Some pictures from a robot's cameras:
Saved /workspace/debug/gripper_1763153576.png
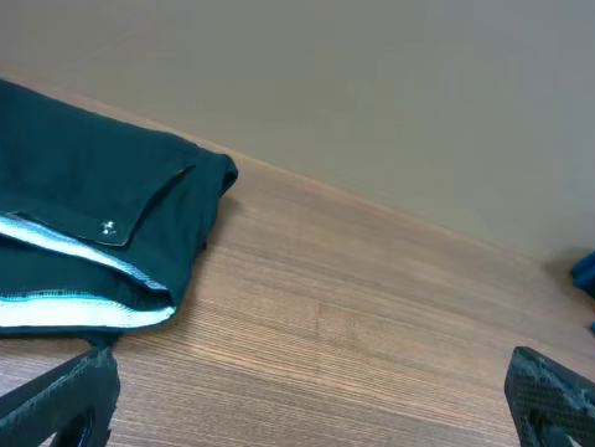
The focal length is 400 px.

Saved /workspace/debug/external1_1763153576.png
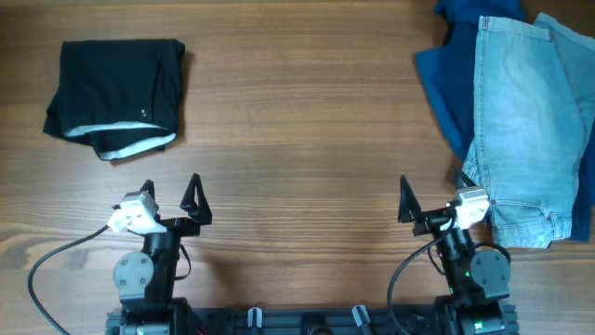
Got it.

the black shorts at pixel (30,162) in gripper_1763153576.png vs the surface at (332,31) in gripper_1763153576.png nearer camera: The black shorts at pixel (30,162) in gripper_1763153576.png.
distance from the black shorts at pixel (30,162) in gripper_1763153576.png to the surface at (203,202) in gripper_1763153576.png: 0.142 m.
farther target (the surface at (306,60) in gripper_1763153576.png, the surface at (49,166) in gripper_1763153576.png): The surface at (306,60) in gripper_1763153576.png.
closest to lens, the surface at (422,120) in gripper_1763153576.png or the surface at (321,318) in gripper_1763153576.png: The surface at (321,318) in gripper_1763153576.png.
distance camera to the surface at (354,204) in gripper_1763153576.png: 0.604 m.
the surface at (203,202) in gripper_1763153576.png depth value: 0.393 m.
